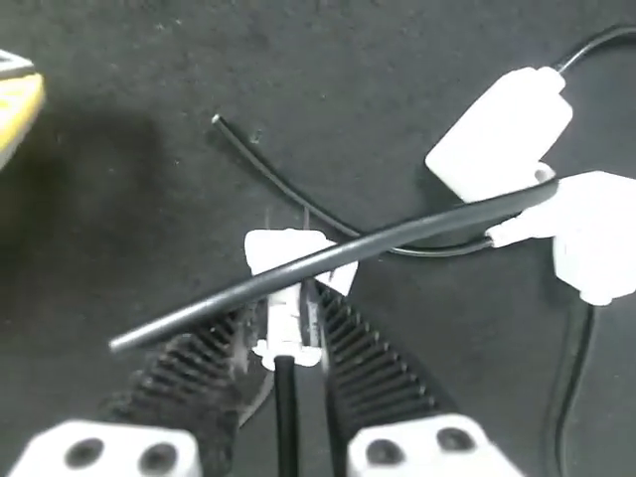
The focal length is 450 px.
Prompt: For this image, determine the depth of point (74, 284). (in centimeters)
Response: 17.2 centimeters

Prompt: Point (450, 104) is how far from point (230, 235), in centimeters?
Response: 10.1 centimeters

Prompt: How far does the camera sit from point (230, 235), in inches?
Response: 7.0 inches

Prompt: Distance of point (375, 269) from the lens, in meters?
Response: 0.189 meters

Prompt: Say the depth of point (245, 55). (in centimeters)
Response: 16.3 centimeters

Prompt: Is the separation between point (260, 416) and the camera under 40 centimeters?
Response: Yes

